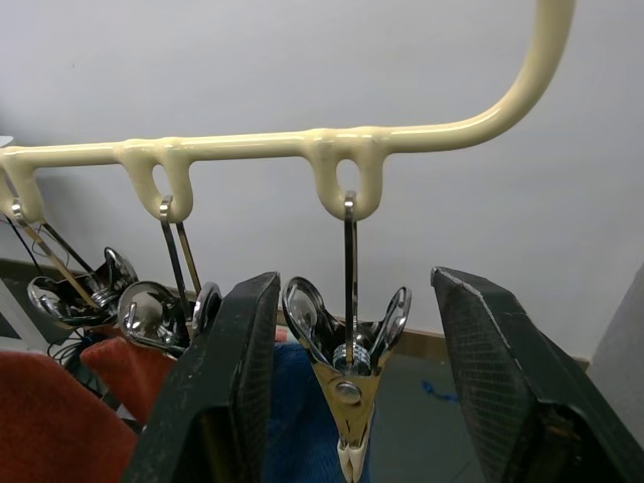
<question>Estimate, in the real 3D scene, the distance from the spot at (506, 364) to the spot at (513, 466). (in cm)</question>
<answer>1.7 cm</answer>
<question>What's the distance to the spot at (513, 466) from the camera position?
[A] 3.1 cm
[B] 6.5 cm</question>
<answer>[B]</answer>
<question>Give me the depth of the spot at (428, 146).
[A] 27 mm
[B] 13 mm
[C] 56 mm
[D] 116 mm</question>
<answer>[D]</answer>
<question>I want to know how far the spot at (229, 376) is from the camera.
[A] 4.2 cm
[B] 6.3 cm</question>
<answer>[B]</answer>
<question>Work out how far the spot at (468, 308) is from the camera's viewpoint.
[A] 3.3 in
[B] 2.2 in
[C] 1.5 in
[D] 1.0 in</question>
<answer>[A]</answer>
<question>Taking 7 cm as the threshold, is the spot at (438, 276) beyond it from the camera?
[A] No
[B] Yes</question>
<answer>[B]</answer>
